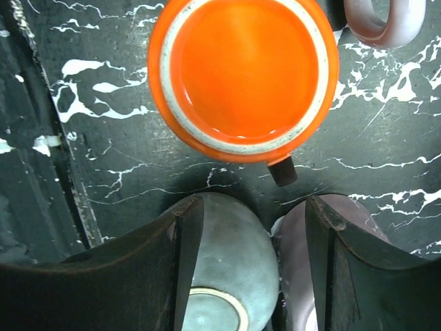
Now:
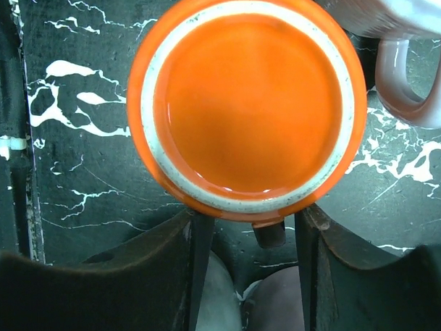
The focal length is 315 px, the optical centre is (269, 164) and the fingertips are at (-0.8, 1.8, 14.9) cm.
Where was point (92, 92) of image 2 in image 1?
[105, 82]
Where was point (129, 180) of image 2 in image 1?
[154, 152]
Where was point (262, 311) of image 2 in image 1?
[289, 240]
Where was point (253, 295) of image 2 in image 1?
[279, 231]
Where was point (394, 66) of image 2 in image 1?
[359, 0]
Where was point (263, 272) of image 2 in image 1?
[284, 208]
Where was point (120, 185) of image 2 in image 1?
[147, 157]
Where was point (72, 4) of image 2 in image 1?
[70, 7]
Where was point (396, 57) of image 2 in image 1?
out of view
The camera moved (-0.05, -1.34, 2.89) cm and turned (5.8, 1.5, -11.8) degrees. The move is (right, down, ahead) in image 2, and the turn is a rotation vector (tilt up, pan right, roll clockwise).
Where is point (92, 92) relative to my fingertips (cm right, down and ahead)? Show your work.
Match in image 1: (105, 82)
Lens distortion: small
Without the rotation = (105, 82) rotated by (-5.8, -1.5, 11.8) degrees = (116, 82)
Parallax in x = 116 - 92 = 24 px
Pixels from centre = 116 - 269 = -153 px
Depth = (focal length * move right - pixels from centre * move ahead) / parallax = (315 * (-0.05) - (-153) * 2.89) / 24 = (-15.75 - (-442.17)) / 24 = 426.42 / 24 = 17.8 cm
Right of the camera = (x - centre x) * depth / focal length = (92 - 269) * 17.8 / 315 = -10.0 cm
Down from the camera = (y - centre y) * depth / focal length = (92 - 164) * 17.8 / 315 = -4.1 cm
From the fingertips = (right, down, depth) - fingertips = (-10.0, -4.1, 17.8) - (-0.8, 1.8, 14.9) = (-9.2, -5.9, 2.9) cm
Between the fingers? no
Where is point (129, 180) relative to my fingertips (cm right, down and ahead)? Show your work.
Match in image 1: (154, 152)
Lens distortion: small
Without the rotation = (154, 152) rotated by (-5.8, -1.5, 11.8) degrees = (147, 159)
Parallax in y = 159 - 180 = -21 px
Pixels from centre = 159 - 164 = -5 px
Depth = (focal length * move down - pixels from centre * move ahead) / parallax = (315 * (-1.34) - (-5) * 2.89) / (-21) = (-422.1 - (-14.45)) / (-21) = -407.65 / (-21) = 19.4 cm
Right of the camera = (x - centre x) * depth / focal length = (129 - 269) * 19.4 / 315 = -8.6 cm
Down from the camera = (y - centre y) * depth / focal length = (180 - 164) * 19.4 / 315 = 1.0 cm
From the fingertips = (right, down, depth) - fingertips = (-8.6, 1.0, 19.4) - (-0.8, 1.8, 14.9) = (-7.8, -0.8, 4.5) cm
Between the fingers? no
